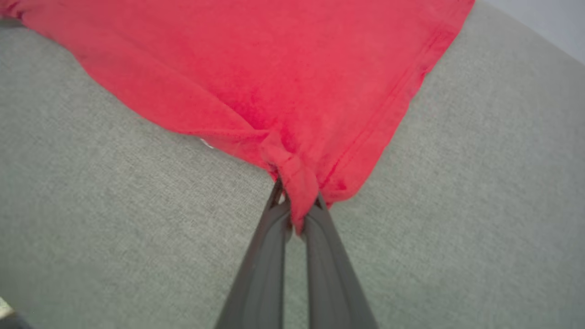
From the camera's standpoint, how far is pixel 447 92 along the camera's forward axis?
180 millimetres

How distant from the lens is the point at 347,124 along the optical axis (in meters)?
0.153

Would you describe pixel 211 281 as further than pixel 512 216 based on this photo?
No

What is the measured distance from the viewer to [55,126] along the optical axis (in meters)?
0.144

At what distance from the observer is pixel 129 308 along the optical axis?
0.126m

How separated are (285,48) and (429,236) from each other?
0.545ft

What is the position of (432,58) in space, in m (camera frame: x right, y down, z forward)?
(0.113, -0.083, 0.178)

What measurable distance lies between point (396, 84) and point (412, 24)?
0.063 m

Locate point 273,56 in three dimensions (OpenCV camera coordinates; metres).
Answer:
(-0.013, -0.076, 0.164)

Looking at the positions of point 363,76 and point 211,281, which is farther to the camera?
point 363,76

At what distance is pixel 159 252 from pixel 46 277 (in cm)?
7.4

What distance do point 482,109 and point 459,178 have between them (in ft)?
0.229

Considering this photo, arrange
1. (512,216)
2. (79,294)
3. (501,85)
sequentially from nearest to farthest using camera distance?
(79,294)
(512,216)
(501,85)

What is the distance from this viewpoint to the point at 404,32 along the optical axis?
7.09 inches

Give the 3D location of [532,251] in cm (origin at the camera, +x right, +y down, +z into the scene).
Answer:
(17.3, 6.5, 15.1)

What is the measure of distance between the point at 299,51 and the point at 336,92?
0.142 ft

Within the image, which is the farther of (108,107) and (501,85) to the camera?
(501,85)

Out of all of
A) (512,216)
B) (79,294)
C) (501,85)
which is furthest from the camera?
(501,85)

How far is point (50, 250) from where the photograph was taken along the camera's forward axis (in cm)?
13.0

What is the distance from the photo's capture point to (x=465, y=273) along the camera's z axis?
0.463 feet

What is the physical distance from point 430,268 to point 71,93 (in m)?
0.267

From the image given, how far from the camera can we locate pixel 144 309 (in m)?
0.126

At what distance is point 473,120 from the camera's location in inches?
6.89
